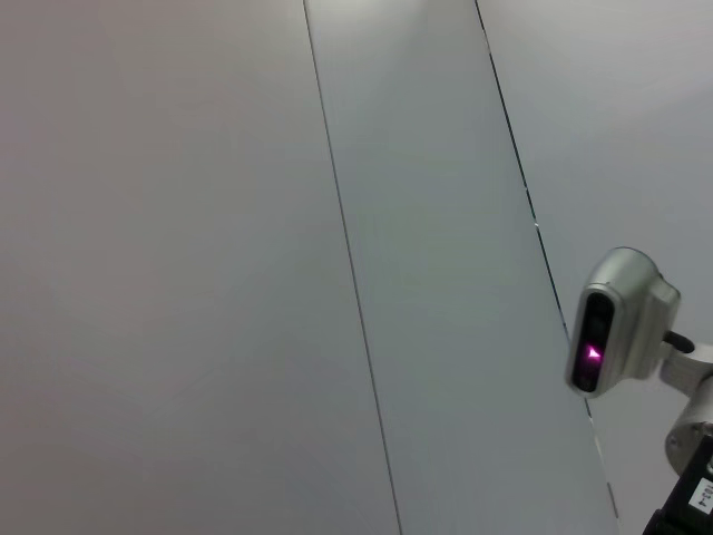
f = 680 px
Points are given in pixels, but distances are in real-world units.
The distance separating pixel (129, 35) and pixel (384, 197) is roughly two hundred sixty-eight millimetres.
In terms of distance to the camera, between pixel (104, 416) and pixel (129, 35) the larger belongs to pixel (129, 35).
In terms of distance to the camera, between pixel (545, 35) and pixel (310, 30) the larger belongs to pixel (545, 35).
